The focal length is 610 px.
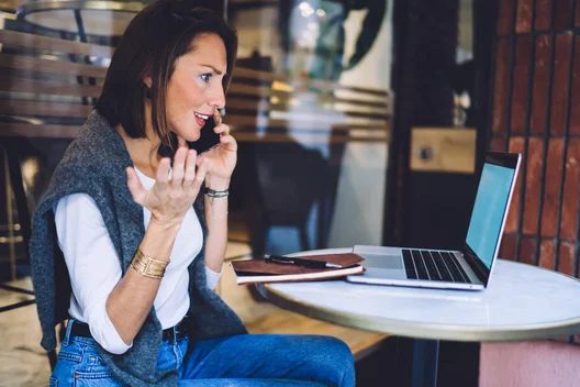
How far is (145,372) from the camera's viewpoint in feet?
3.57

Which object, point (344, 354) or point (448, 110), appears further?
point (448, 110)

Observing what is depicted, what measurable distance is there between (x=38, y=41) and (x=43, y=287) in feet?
3.45

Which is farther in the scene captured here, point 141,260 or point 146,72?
point 146,72

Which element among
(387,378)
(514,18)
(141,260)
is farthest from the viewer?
(387,378)

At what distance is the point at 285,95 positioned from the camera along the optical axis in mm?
2976

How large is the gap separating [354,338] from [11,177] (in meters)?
1.47

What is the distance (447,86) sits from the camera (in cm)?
317

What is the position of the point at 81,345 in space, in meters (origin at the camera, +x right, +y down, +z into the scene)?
(-0.38, 0.28, 1.11)

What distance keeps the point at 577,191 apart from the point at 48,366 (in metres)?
1.87

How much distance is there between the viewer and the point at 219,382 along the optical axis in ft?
3.77

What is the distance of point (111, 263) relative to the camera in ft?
3.55

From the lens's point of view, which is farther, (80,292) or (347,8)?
(347,8)

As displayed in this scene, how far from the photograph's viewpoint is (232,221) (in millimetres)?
3016

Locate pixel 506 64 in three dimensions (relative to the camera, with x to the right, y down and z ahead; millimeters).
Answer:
(731, -435, 2063)

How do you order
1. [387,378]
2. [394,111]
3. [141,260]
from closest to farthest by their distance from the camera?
[141,260], [387,378], [394,111]

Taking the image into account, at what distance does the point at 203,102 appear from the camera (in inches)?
51.5

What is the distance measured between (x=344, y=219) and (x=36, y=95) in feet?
6.76

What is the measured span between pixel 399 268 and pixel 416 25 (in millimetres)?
2149

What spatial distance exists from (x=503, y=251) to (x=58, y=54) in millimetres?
1607

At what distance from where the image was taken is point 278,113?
295cm

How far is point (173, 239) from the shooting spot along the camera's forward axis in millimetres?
1041

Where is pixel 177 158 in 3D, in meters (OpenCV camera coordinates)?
(-0.18, -0.06, 0.97)
